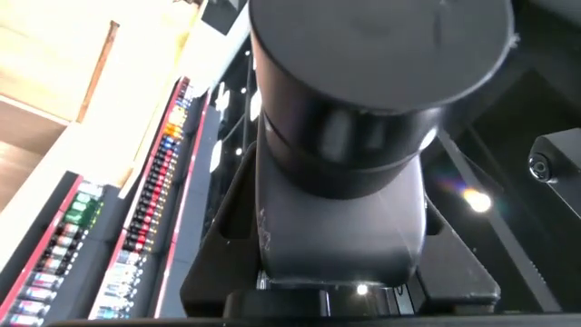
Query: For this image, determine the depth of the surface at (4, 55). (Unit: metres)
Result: About 0.619 metres.
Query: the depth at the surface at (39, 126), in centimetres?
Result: 72.6 centimetres, roughly.
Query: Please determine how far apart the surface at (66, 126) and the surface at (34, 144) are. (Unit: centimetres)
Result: My estimate is 12.8 centimetres.
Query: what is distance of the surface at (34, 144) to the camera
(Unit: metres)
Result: I'd estimate 0.762 metres.
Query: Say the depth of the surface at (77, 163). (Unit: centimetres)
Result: 83.5 centimetres.
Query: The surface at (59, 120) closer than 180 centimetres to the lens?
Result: yes
